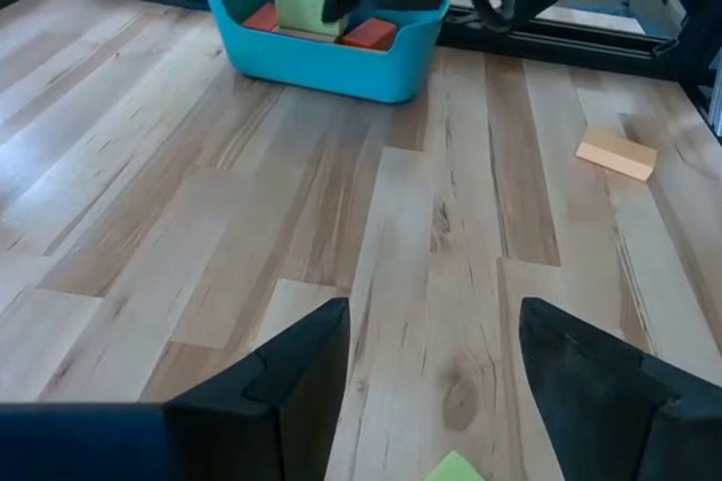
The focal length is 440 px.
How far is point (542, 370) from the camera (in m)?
0.093
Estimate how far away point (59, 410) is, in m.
0.036
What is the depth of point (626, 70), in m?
0.486
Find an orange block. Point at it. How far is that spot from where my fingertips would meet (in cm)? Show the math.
Where the fingertips would meet: at (440, 320), depth ≈ 11.0 cm
Orange block: at (609, 151), depth ≈ 35.7 cm
Forward = object depth - fingertip depth = 35.7 - 11.0 = 24.7 cm
Right of the fingertips ≈ 16.3 cm
Down from the fingertips ≈ -9.6 cm
Straight-line distance = √(forward² + right² + down²) = √(24.7² + 16.3² + (-9.6)²) = 31.1 cm
